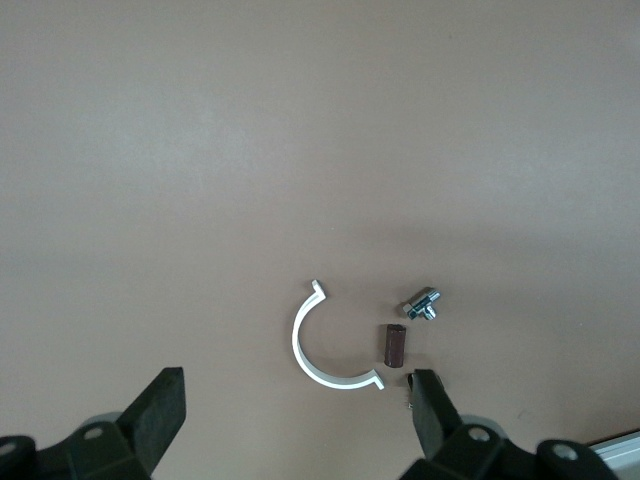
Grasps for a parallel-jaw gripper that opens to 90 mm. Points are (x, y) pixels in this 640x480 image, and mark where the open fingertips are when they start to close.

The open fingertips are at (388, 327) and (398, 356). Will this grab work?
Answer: No

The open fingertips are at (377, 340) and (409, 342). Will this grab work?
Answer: Yes

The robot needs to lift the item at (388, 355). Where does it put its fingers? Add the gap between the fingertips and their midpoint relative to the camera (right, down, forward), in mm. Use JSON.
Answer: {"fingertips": [[378, 343], [407, 344]], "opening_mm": 46, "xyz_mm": [110, 156, 606]}

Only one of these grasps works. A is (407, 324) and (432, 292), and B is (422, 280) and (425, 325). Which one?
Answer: B

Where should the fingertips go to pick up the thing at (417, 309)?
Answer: [[414, 291], [433, 321]]

